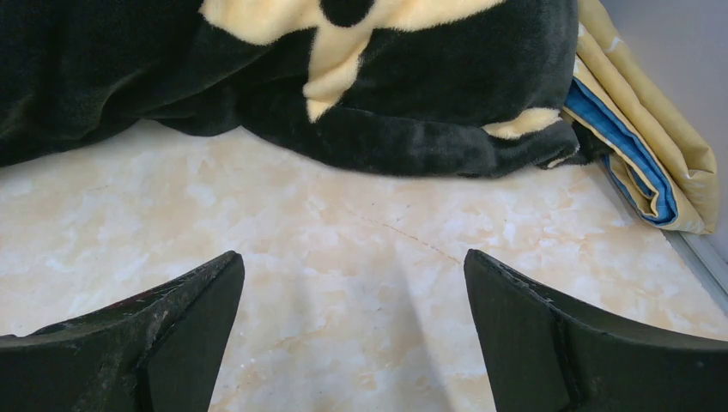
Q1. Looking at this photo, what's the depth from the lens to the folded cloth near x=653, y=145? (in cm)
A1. I'd estimate 23.1 cm.

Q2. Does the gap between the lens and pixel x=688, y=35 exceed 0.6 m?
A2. No

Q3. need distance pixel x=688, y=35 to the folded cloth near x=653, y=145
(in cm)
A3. Estimated: 10.8 cm.

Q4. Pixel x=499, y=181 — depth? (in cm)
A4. The camera is 26.3 cm from pixel x=499, y=181.

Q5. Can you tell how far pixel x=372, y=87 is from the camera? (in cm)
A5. I'd estimate 23.3 cm.

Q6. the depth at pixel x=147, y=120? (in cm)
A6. Depth: 29.0 cm.

